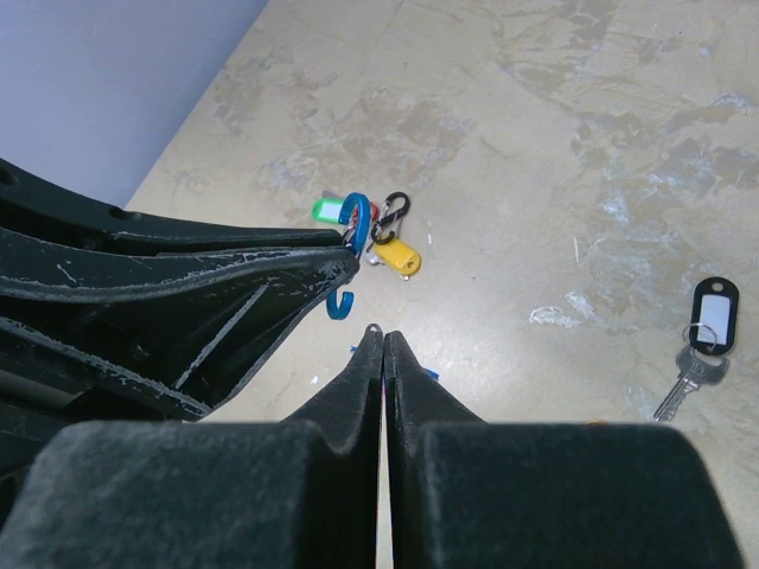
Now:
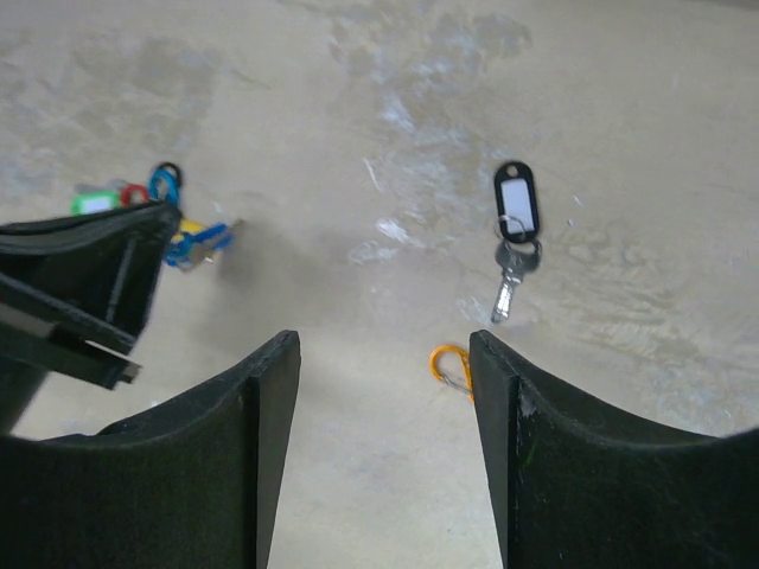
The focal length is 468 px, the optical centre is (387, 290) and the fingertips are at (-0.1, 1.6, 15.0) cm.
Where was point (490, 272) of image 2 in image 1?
[666, 370]
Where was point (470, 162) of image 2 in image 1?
[675, 268]
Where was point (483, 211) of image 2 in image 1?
[675, 314]
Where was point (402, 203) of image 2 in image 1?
[597, 283]
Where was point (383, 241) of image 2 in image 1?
[568, 310]
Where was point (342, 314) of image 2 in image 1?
[507, 359]
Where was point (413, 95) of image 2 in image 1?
[637, 197]
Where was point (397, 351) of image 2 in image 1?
[549, 411]
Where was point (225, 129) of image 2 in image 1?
[458, 181]
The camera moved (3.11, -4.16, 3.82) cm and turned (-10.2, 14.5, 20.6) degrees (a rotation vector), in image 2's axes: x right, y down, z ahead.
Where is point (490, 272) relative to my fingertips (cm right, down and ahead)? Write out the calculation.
Match in image 1: (666, 370)
Lens distortion: small
Without the rotation = (666, 370) rotated by (10.2, -14.5, -20.6) degrees = (521, 211)
Parallax in y = 211 - 272 = -61 px
Pixels from centre = 211 - 290 = -79 px
Depth = (focal length * move down - pixels from centre * move ahead) / parallax = (468 * (-4.16) - (-79) * 3.82) / (-61) = (-1946.88 - (-301.78)) / (-61) = -1645.1 / (-61) = 27.0 cm
Right of the camera = (x - centre x) * depth / focal length = (490 - 387) * 27.0 / 468 = 5.9 cm
Down from the camera = (y - centre y) * depth / focal length = (272 - 290) * 27.0 / 468 = -1.0 cm
Offset = (right, down, depth) - fingertips = (5.9, -1.0, 27.0) - (-0.1, 1.6, 15.0) = (6.0, -2.6, 12.0) cm
Would the fingertips close on that exact spot? no
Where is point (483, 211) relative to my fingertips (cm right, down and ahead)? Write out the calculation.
Match in image 1: (675, 314)
Lens distortion: small
Without the rotation = (675, 314) rotated by (10.2, -14.5, -20.6) degrees = (515, 159)
Parallax in y = 159 - 211 = -52 px
Pixels from centre = 159 - 290 = -131 px
Depth = (focal length * move down - pixels from centre * move ahead) / parallax = (468 * (-4.16) - (-131) * 3.82) / (-52) = (-1946.88 - (-500.42)) / (-52) = -1446.46 / (-52) = 27.8 cm
Right of the camera = (x - centre x) * depth / focal length = (483 - 387) * 27.8 / 468 = 5.7 cm
Down from the camera = (y - centre y) * depth / focal length = (211 - 290) * 27.8 / 468 = -4.7 cm
Offset = (right, down, depth) - fingertips = (5.7, -4.7, 27.8) - (-0.1, 1.6, 15.0) = (5.8, -6.3, 12.8) cm
Would the fingertips close on that exact spot? no
